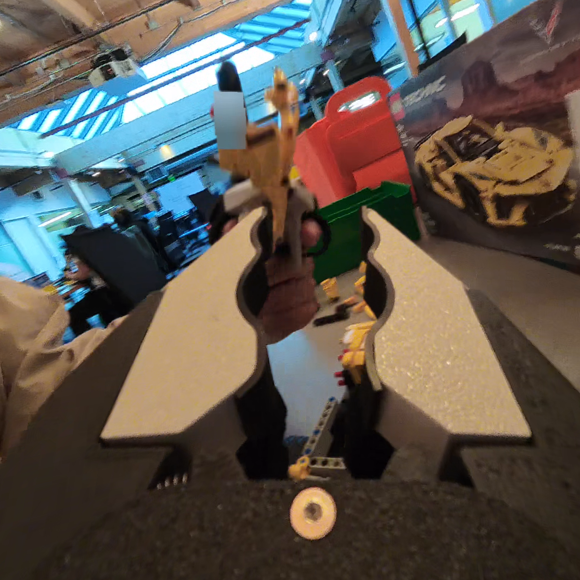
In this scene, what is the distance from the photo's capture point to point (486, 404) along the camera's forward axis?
6.7 cm

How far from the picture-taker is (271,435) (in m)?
0.315

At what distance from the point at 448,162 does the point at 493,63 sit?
0.534 feet

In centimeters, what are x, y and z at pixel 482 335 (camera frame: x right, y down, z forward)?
(4.1, 0.9, 7.9)

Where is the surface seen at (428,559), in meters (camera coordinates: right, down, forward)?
(0.017, 0.032, 0.048)

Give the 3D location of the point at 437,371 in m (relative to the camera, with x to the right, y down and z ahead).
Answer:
(0.029, 0.015, 0.073)

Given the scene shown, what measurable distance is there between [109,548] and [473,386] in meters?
0.060

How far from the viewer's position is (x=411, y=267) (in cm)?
9.9

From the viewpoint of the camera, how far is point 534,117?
33.9 centimetres

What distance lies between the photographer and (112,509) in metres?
0.059

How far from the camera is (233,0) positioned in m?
4.461

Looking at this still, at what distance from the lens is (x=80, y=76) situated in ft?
14.950

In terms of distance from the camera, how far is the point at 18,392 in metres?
0.440

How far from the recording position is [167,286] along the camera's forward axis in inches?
3.88
